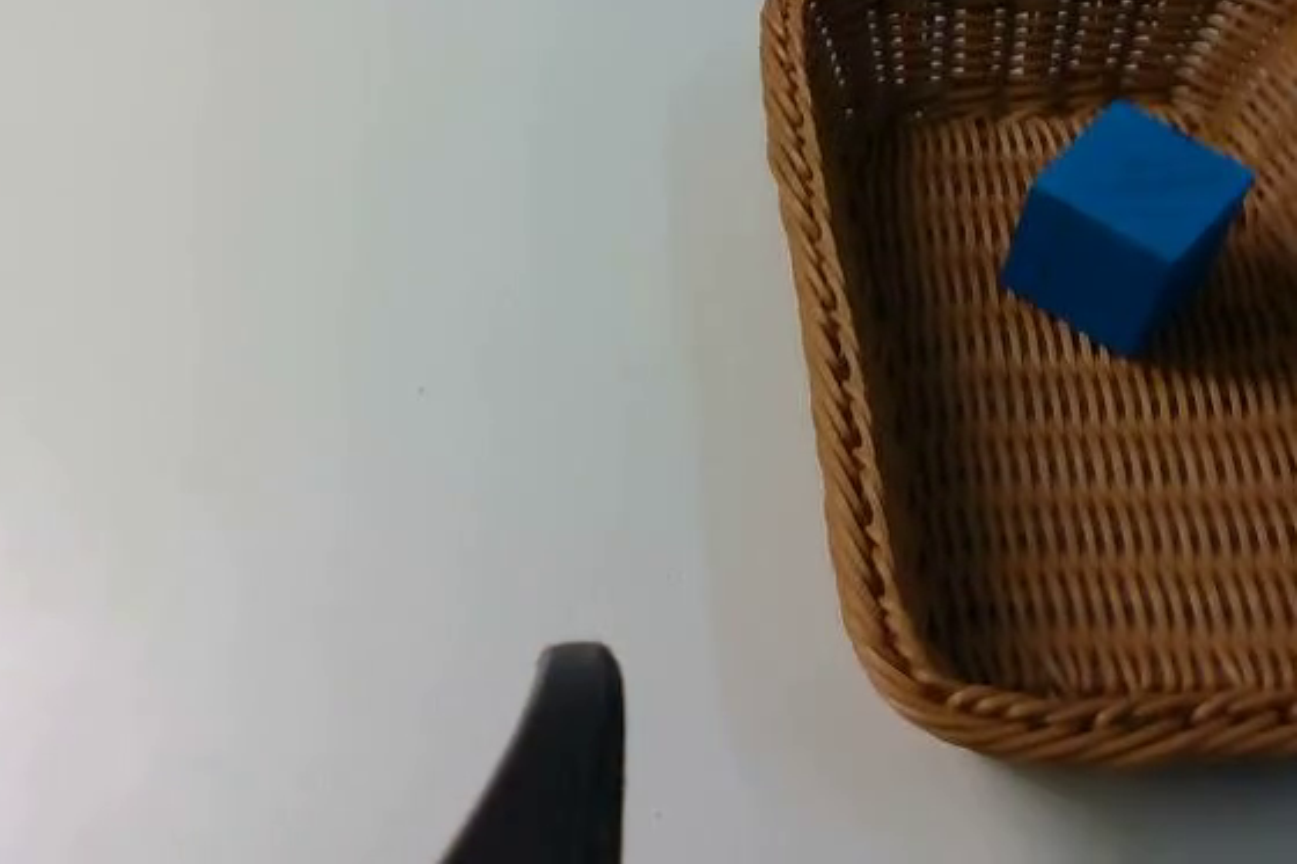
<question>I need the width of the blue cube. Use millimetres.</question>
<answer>63 millimeters</answer>
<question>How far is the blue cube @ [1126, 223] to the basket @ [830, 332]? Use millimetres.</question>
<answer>99 millimeters</answer>
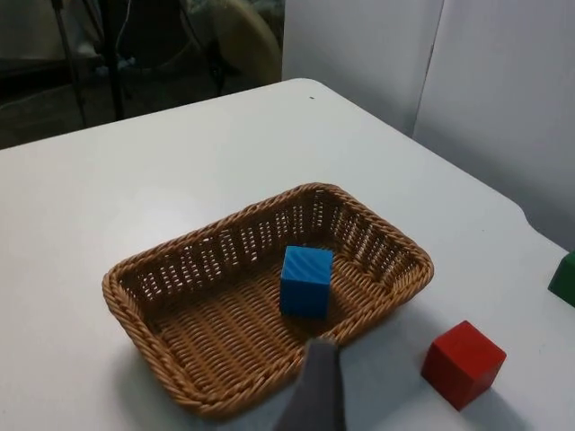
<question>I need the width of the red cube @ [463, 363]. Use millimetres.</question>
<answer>68 millimeters</answer>
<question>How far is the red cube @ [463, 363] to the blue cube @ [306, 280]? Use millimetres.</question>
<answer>159 millimeters</answer>
